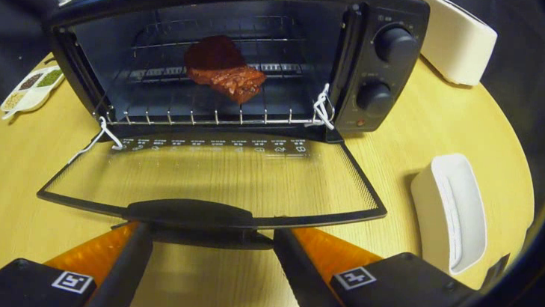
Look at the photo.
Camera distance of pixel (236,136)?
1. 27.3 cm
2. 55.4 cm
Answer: 1
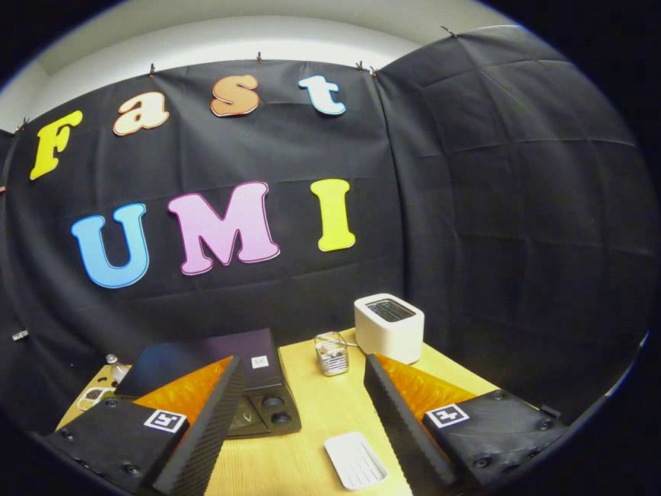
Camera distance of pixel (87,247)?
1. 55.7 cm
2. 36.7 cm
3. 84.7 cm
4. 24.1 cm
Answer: 1
